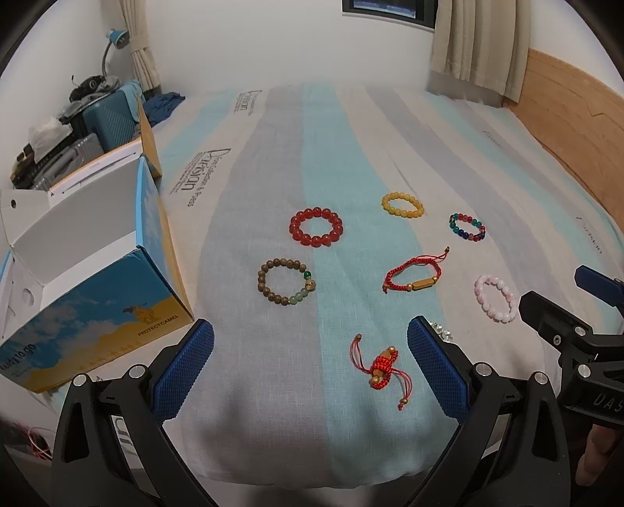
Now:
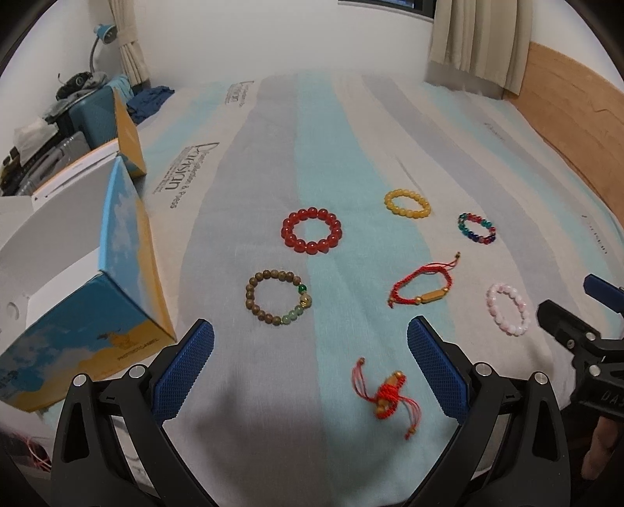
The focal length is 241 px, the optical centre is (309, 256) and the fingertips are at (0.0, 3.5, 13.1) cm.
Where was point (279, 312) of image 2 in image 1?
[287, 293]
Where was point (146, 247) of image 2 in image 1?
[167, 240]
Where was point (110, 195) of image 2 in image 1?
[140, 189]
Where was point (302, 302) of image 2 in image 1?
[307, 285]
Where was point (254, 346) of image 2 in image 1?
[265, 323]
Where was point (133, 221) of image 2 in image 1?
[157, 215]
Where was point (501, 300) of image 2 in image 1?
[489, 290]
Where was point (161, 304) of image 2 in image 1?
[181, 288]
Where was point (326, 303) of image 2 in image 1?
[328, 288]
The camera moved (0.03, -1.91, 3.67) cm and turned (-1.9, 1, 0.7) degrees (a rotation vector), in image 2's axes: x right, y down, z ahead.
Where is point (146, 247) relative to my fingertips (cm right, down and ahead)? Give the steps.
Match in image 1: (167, 240)
Lens distortion: too large to triangulate
Depth by eye ≈ 24.6 cm
Right of the camera ≈ -20.0 cm
Down from the camera ≈ -1.1 cm
Offset = (right, down, depth) - fingertips = (-20.0, -1.1, 24.6) - (0.0, 3.5, 13.1) = (-20.0, -4.6, 11.5) cm
Is that point where the fingertips would close? no
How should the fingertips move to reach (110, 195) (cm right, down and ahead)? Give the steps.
Match in image 1: (140, 189)
Lens distortion: too large to triangulate
Depth by eye ≈ 16.4 cm
Right of the camera ≈ -18.9 cm
Down from the camera ≈ -5.8 cm
Offset = (right, down, depth) - fingertips = (-18.9, -5.8, 16.4) - (0.0, 3.5, 13.1) = (-18.9, -9.3, 3.3) cm
Is that point where the fingertips would close? no
